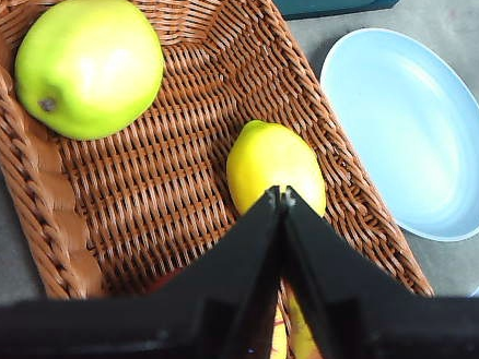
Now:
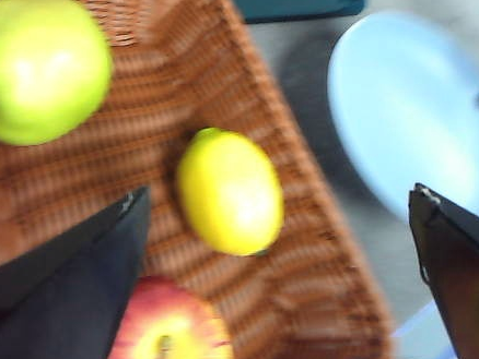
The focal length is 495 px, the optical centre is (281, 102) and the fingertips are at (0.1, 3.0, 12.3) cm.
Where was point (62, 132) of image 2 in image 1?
[122, 126]
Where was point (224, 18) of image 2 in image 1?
[266, 13]
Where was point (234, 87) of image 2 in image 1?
[277, 81]
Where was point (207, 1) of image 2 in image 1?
out of view
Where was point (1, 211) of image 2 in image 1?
[69, 201]
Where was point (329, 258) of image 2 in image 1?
[377, 243]
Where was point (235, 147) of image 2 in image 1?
[283, 138]
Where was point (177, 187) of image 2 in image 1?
[229, 177]
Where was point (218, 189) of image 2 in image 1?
[269, 179]
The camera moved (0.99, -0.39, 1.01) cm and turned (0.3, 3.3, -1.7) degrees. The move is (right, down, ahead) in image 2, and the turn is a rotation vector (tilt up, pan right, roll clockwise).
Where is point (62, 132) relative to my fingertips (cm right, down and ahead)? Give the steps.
Same point in image 1: (122, 126)
Lens distortion: small
With the camera's turn undone = (122, 126) rotated by (-0.3, -3.3, 1.7) degrees = (89, 124)
Disparity in x = 89 - 62 = 27 px
Pixels from centre = 89 - 281 = -192 px
Depth = (focal length * move right - pixels from centre * move ahead) / disparity = (495 * 0.99 - (-192) * 1.01) / 27 = (490.05 - (-193.92)) / 27 = 683.97 / 27 = 25.3 cm
Right of the camera = (x - centre x) * depth / focal length = (62 - 281) * 25.3 / 495 = -11.2 cm
Down from the camera = (y - centre y) * depth / focal length = (132 - 102) * 25.3 / 495 = 1.5 cm
Offset = (right, down, depth) - fingertips = (-11.2, 1.5, 25.3) - (0.1, 3.0, 12.3) = (-11.3, -1.5, 13.0) cm
Between the fingers? no
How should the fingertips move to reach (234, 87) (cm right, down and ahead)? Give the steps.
Same point in image 1: (277, 81)
Lens distortion: small
With the camera's turn undone = (277, 81) rotated by (-0.3, -3.3, 1.7) degrees = (249, 83)
Disparity in x = 249 - 234 = 15 px
Pixels from centre = 249 - 281 = -32 px
Depth = (focal length * move right - pixels from centre * move ahead) / disparity = (495 * 0.99 - (-32) * 1.01) / 15 = (490.05 - (-32.32)) / 15 = 522.37 / 15 = 34.8 cm
Right of the camera = (x - centre x) * depth / focal length = (234 - 281) * 34.8 / 495 = -3.3 cm
Down from the camera = (y - centre y) * depth / focal length = (87 - 102) * 34.8 / 495 = -1.1 cm
Offset = (right, down, depth) - fingertips = (-3.3, -1.1, 34.8) - (0.1, 3.0, 12.3) = (-3.4, -4.1, 22.5) cm
Between the fingers? no
